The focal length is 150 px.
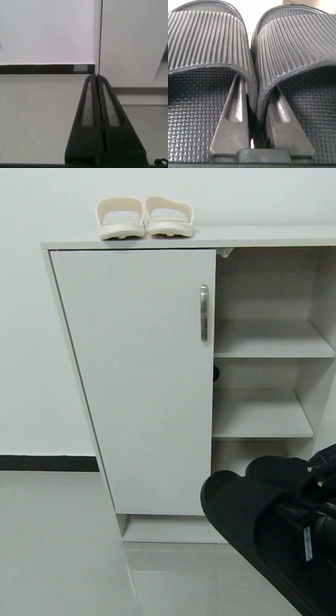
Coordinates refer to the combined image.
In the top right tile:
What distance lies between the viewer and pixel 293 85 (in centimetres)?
12.5

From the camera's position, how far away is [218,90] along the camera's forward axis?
0.400 ft

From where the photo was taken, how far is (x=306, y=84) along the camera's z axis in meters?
0.13

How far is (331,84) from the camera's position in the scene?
0.14m
